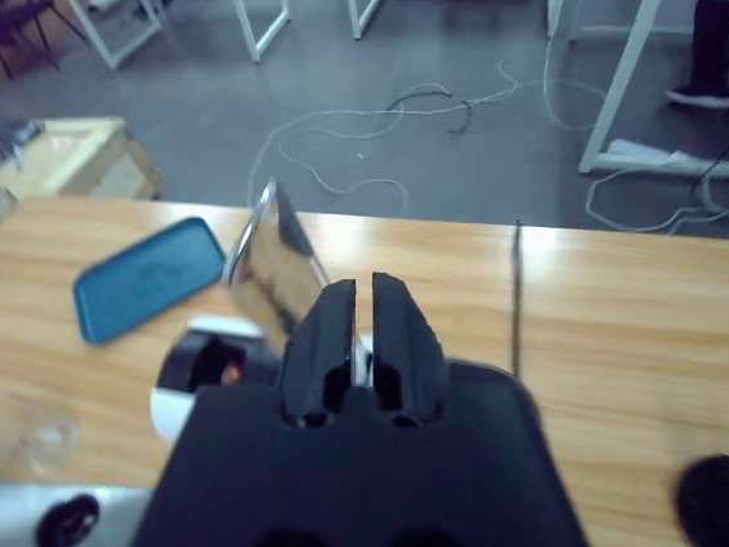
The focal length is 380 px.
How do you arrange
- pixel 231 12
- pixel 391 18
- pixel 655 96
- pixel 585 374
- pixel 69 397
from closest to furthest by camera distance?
1. pixel 585 374
2. pixel 69 397
3. pixel 655 96
4. pixel 391 18
5. pixel 231 12

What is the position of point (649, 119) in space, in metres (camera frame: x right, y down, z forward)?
(1.380, -0.746, 1.882)

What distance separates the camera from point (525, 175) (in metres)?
1.758

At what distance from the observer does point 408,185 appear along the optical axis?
71.93 inches

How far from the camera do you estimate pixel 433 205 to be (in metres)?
1.721

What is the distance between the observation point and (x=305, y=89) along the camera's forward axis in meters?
2.516

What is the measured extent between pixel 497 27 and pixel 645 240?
8.920ft

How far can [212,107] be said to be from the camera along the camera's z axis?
8.429ft

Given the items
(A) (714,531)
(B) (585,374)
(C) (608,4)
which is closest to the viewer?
(A) (714,531)

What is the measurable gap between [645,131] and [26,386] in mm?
2381

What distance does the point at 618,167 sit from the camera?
5.514ft

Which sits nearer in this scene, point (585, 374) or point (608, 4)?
point (585, 374)

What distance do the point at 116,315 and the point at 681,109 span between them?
2504 millimetres

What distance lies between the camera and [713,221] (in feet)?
4.757

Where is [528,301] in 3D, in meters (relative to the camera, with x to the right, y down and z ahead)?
(0.215, 0.037, 0.498)

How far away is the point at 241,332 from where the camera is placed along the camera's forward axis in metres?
0.276

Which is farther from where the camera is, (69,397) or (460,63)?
(460,63)

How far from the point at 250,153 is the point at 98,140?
3.107 feet

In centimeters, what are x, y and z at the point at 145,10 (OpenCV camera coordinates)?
(-203.5, -244.2, 362.7)

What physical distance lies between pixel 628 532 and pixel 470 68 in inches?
100.61

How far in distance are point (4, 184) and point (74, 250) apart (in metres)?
0.894

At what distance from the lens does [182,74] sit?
115.50 inches

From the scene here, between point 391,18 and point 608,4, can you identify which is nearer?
point 608,4
